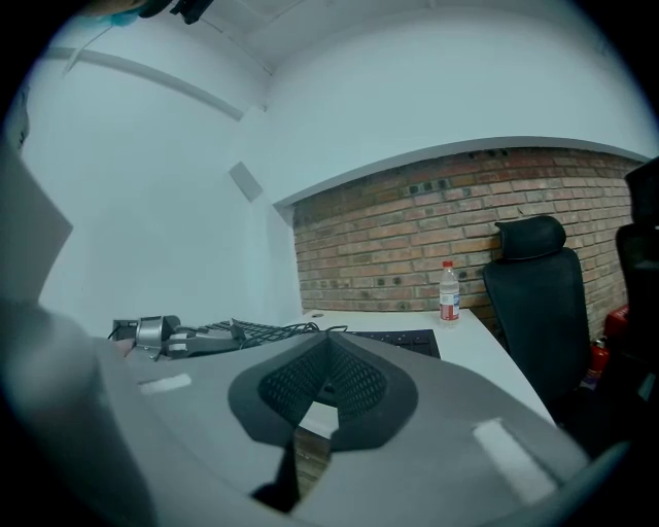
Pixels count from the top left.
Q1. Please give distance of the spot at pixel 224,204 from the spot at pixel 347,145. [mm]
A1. It's about 765 mm.

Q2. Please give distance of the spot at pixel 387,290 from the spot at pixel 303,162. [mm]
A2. It's about 842 mm.

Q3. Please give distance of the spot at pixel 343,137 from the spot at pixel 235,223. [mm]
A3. It's about 781 mm.

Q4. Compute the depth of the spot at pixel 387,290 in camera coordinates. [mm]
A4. It's about 751 mm away.

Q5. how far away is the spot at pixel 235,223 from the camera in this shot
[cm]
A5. Estimated at 84.6 cm.

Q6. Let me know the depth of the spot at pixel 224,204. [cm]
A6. It's roughly 80.0 cm from the lens.

